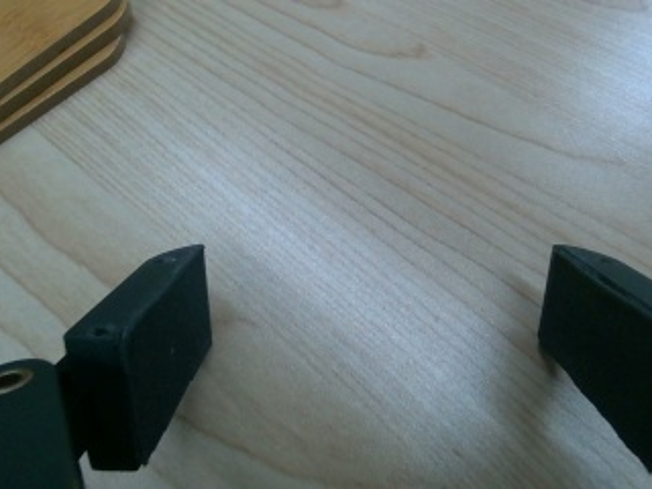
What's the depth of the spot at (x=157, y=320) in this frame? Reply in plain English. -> I'd estimate 6.9 centimetres.
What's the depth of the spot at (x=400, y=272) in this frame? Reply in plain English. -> I'd estimate 10.7 centimetres.
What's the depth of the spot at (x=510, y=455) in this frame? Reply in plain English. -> I'd estimate 9.0 centimetres.
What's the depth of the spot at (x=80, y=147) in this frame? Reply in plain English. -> I'd estimate 12.5 centimetres.
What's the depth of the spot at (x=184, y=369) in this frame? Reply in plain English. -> I'd estimate 7.7 centimetres.
